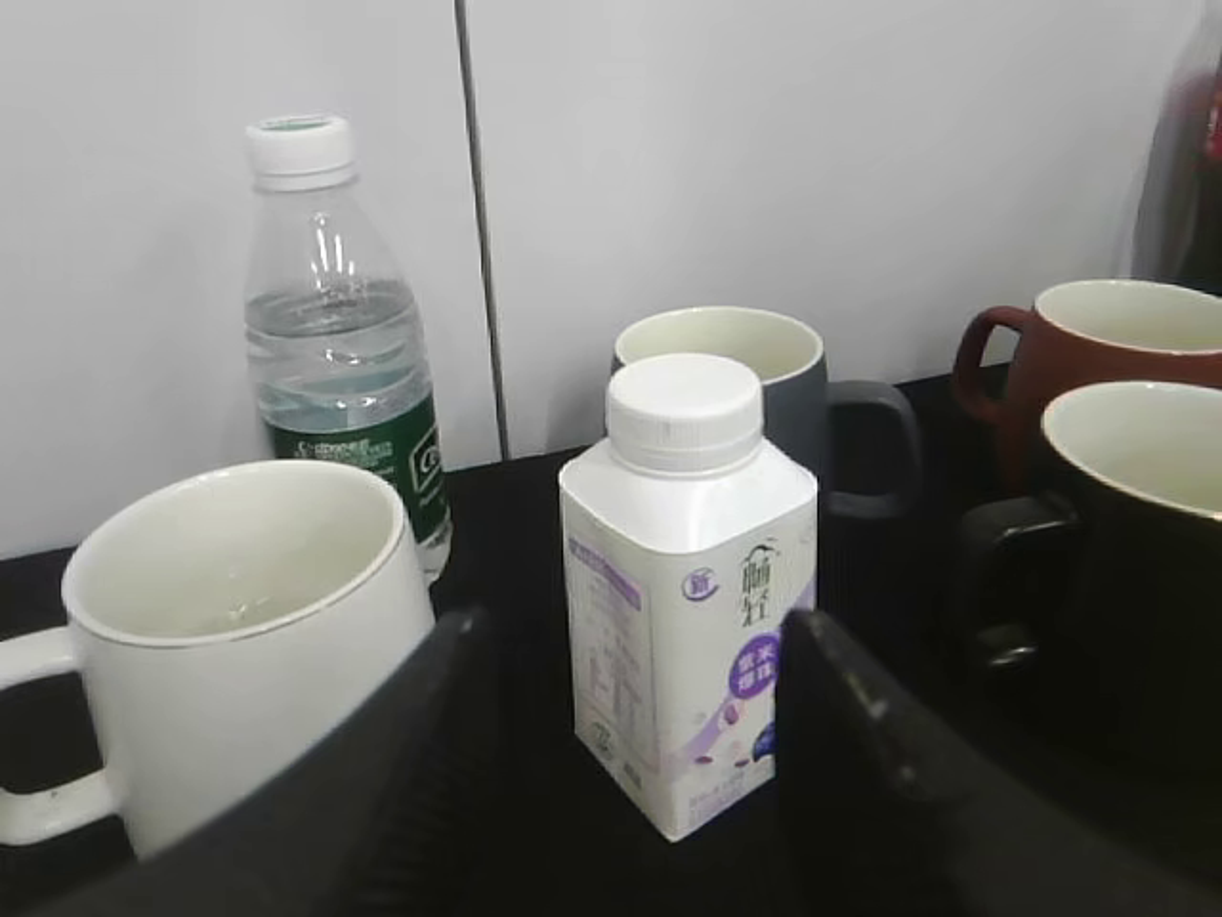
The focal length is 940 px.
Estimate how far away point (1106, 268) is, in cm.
51.2
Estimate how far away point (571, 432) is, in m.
0.45
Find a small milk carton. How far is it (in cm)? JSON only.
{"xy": [690, 516], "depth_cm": 21.7}
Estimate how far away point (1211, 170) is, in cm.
45.8
